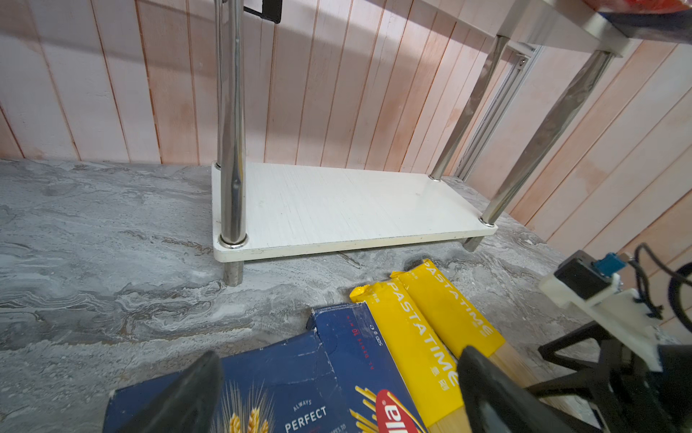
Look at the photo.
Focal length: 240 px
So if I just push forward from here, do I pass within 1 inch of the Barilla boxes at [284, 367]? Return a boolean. false
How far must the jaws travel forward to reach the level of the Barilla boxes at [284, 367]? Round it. 0.05 metres
